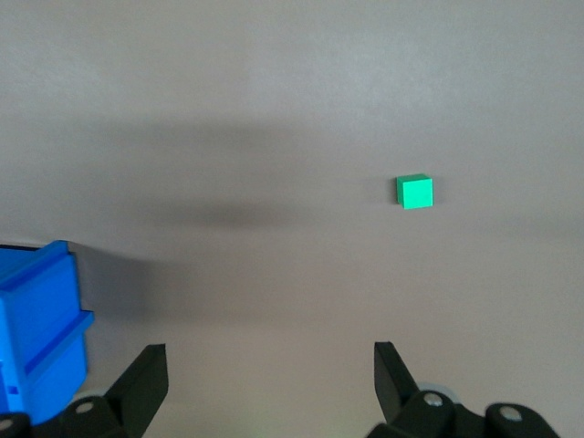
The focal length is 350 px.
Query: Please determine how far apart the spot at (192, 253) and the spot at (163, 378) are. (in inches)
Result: approximately 14.6 in
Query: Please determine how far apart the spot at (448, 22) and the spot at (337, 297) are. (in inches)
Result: approximately 14.8 in
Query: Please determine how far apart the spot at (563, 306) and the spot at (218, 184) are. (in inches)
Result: approximately 20.4 in
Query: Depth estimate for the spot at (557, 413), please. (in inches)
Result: approximately 22.2 in
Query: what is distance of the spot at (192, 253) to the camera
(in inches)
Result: approximately 20.0 in
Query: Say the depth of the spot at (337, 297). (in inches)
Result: approximately 20.4 in
